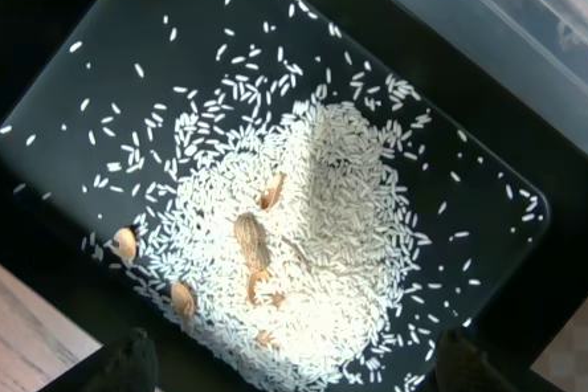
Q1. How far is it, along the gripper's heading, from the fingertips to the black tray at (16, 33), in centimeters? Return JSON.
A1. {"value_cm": 13.1}

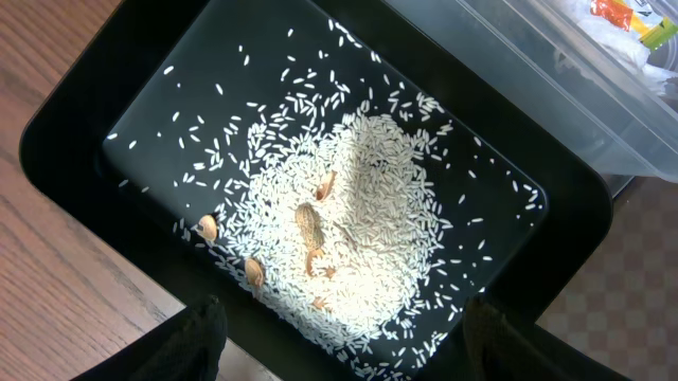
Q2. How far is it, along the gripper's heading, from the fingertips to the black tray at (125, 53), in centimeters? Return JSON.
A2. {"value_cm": 13.3}

